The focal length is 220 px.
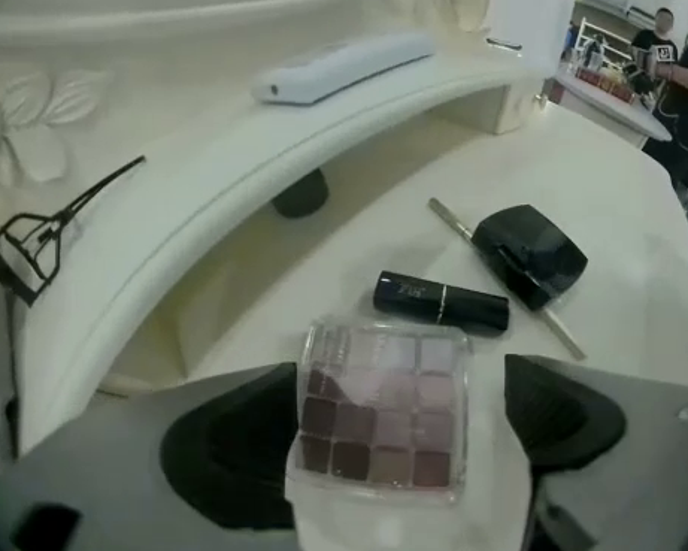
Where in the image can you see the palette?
(382, 406)

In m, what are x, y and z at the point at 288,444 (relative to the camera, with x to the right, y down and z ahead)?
(-0.022, 0.060, 0.074)

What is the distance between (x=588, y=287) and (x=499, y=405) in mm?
113

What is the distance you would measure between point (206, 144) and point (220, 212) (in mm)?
53

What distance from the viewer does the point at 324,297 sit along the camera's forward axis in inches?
5.78

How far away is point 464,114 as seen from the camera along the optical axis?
0.709 feet

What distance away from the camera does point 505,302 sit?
103mm

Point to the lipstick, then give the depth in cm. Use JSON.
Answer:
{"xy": [441, 300], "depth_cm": 11.1}

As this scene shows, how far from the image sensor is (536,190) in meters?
0.156

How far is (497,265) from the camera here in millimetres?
115

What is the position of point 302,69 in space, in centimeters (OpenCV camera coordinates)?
(-2.6, -9.8, 8.6)

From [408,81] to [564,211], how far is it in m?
0.179

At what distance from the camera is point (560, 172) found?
16.2 centimetres

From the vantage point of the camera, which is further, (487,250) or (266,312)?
(266,312)

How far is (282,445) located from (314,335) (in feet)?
0.217

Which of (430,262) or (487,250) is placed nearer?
(487,250)

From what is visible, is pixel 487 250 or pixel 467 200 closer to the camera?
pixel 487 250

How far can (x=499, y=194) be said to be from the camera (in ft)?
0.530

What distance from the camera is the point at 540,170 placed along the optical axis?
16.7 cm
